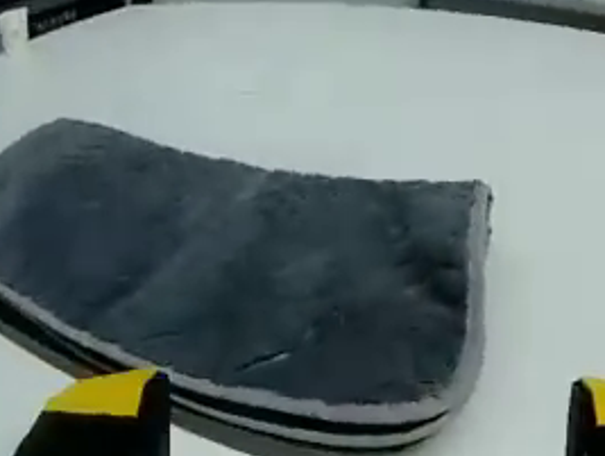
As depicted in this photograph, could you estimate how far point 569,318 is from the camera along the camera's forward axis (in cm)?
22.6

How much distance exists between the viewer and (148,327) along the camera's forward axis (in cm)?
21.0

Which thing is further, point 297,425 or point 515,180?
point 515,180

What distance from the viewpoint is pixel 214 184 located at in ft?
1.015

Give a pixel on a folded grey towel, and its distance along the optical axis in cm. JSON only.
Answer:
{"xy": [227, 268], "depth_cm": 24.2}

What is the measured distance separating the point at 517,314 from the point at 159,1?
308.5 cm

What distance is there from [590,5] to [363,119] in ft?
6.473

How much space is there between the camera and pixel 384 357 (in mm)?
187

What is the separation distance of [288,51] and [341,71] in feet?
0.443

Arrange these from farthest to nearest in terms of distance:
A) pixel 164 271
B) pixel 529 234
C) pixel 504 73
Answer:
pixel 504 73 → pixel 529 234 → pixel 164 271

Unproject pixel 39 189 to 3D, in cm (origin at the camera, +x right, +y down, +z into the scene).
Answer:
(-18.3, -2.1, 29.7)

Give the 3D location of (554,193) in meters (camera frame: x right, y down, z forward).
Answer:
(0.191, -0.022, 0.330)

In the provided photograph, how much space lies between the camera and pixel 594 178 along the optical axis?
345mm

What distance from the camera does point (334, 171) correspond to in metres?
0.372

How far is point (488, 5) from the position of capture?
222.0 cm

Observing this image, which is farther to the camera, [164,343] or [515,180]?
[515,180]

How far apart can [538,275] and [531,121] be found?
0.826 ft

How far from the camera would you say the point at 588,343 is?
210 mm
